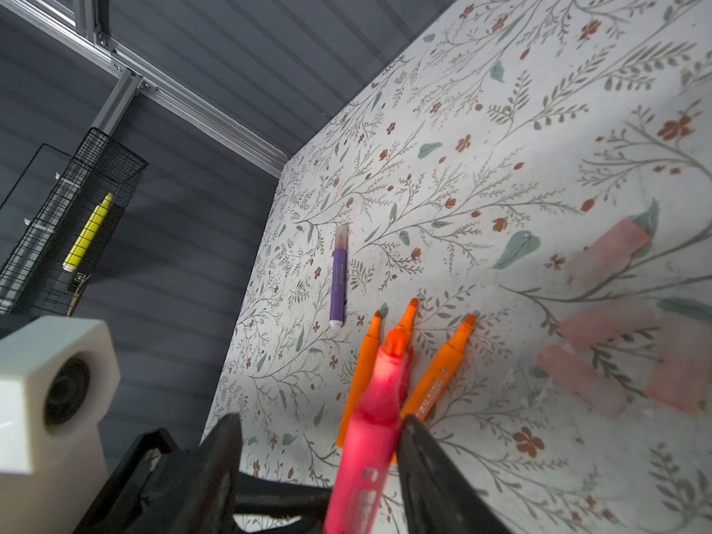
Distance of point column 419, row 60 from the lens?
42.8 centimeters

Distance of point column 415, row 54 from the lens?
43.9 centimeters

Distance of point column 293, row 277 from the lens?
48.8 centimeters

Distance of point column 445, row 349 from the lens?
22.4 centimeters

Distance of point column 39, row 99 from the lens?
48.2 centimeters

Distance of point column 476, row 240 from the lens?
25.5 centimeters

